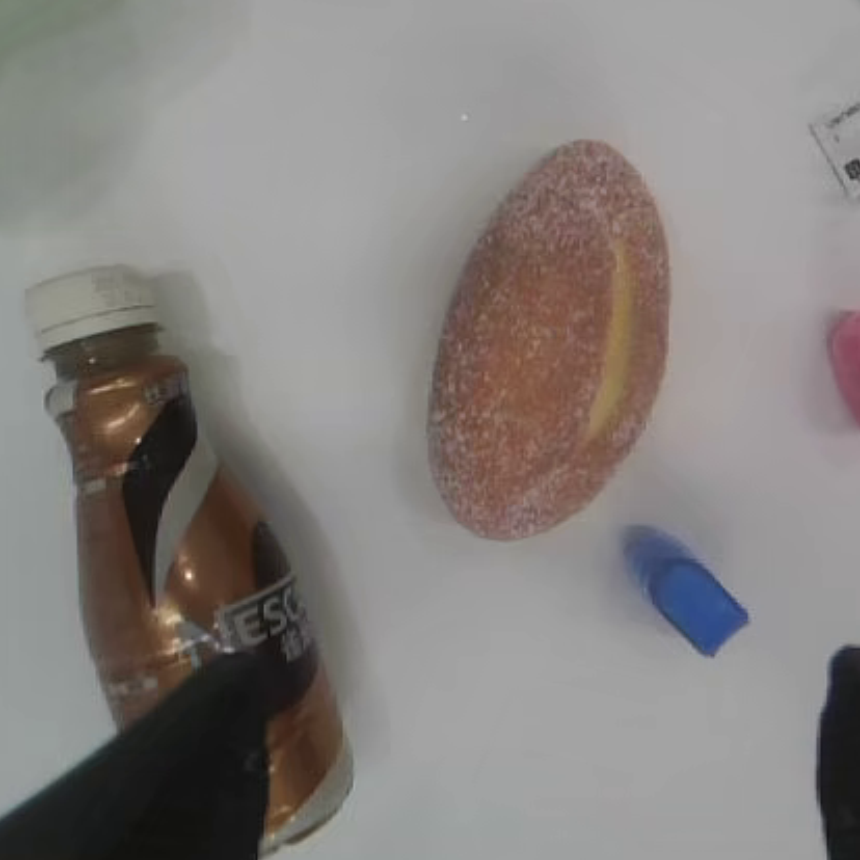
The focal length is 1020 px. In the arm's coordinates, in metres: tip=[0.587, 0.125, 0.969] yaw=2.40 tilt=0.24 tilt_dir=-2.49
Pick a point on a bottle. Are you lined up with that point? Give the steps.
Bottle: at (187, 582)
Going straight down, the gripper lands at: (510, 498)
Error right in the image ≈ -0.085 m
Error up in the image ≈ -0.021 m
Image right, in the arm's axes = (cos(yaw), sin(yaw)) = (cos(2.40), sin(2.40)) = (-0.737, 0.675)
Image up, in the arm's axes = (-sin(yaw), cos(yaw)) = (-0.675, -0.737)
Move = error right * image right + error up * image up = -0.085 * (-0.737, 0.675) + (-0.021) * (-0.675, -0.737) = (0.077, -0.042) m
New position = tip + move = (0.587, 0.125) + (0.077, -0.042) = (0.664, 0.083) m
Distance to move = sqrt(0.077^2 + (-0.042)^2) = 0.088 m
Lined up (within 0.02 m)? 0.088 >= 0.02, so no
